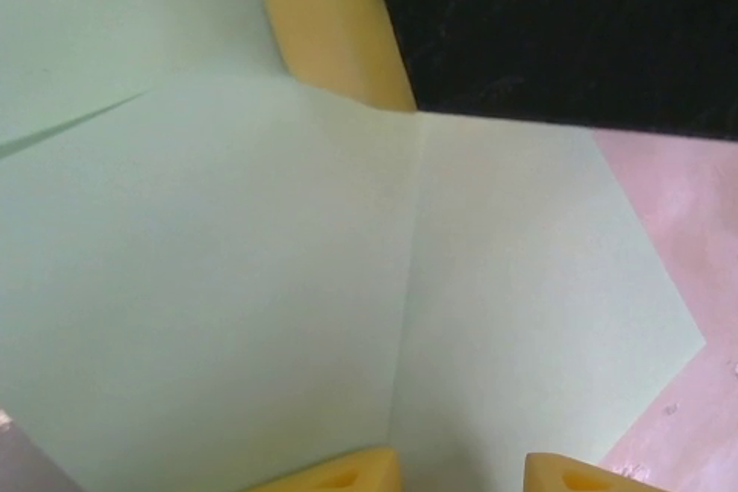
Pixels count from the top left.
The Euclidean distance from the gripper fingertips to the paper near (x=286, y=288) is 4.0 centimetres.
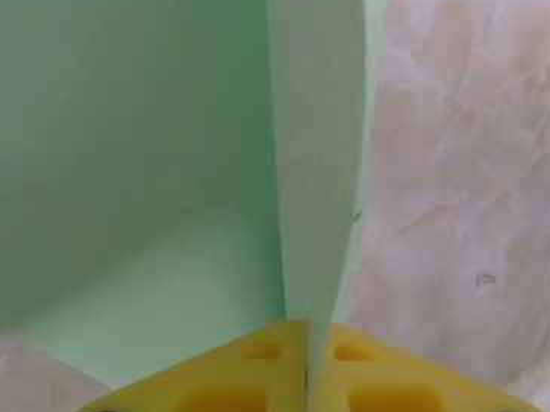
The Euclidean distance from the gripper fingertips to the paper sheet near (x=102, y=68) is 5.6 centimetres.
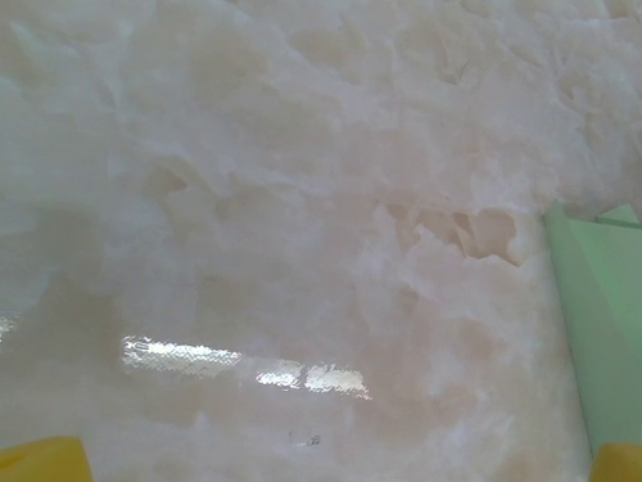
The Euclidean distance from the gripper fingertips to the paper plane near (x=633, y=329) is 20.7 centimetres.
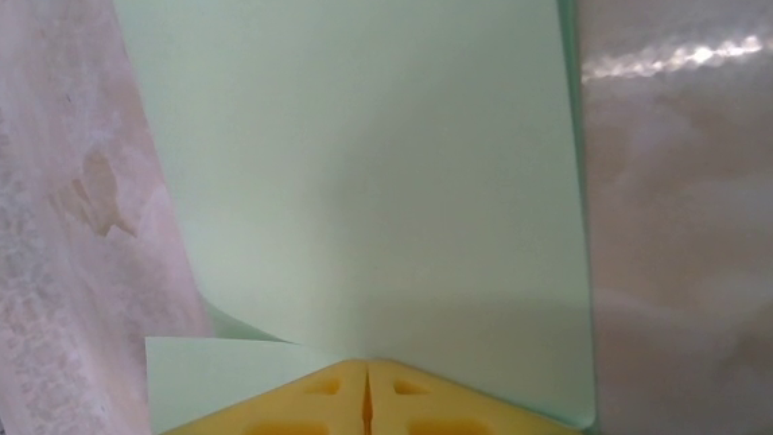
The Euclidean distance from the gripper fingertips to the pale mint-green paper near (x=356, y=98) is 5.0 centimetres.
